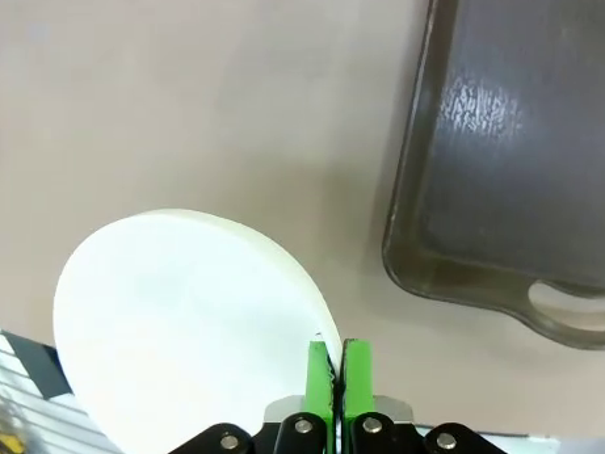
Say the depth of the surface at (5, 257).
Around 330 mm
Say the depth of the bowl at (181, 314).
Around 163 mm
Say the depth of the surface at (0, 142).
Around 301 mm
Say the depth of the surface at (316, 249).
Around 299 mm
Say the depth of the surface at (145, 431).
Around 172 mm
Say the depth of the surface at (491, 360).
Around 310 mm
